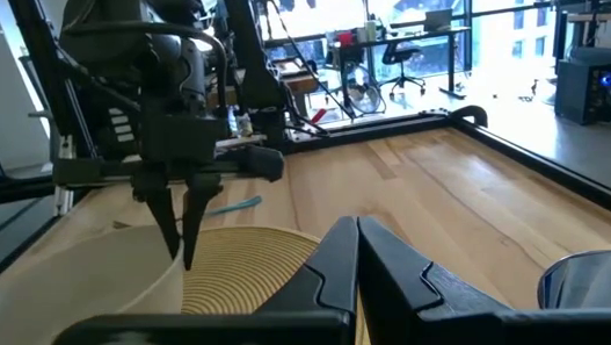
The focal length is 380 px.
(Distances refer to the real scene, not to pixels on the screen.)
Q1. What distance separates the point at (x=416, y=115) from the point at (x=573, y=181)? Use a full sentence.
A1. The distance from the point at (x=416, y=115) to the point at (x=573, y=181) is 39.1cm.

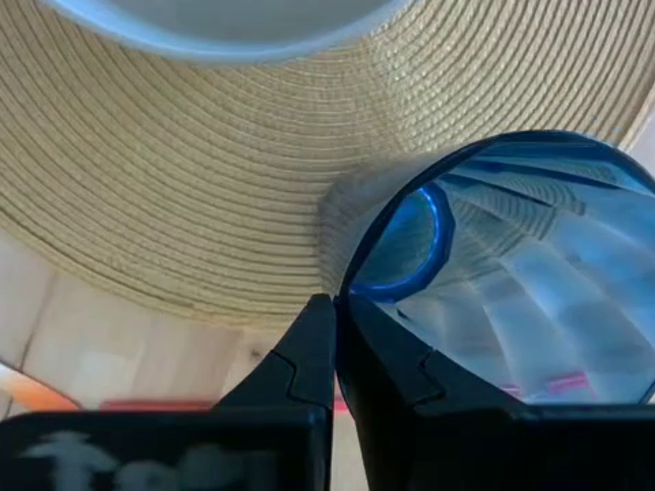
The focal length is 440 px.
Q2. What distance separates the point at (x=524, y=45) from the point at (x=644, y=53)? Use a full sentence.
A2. The distance from the point at (x=524, y=45) to the point at (x=644, y=53) is 6.5cm.

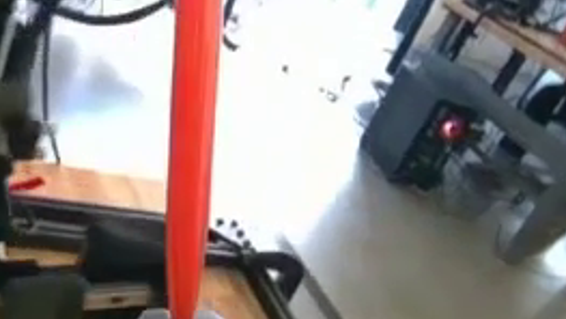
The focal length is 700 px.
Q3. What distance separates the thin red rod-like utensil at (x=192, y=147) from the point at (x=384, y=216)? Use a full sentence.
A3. The distance from the thin red rod-like utensil at (x=192, y=147) to the point at (x=384, y=216) is 330.9cm.

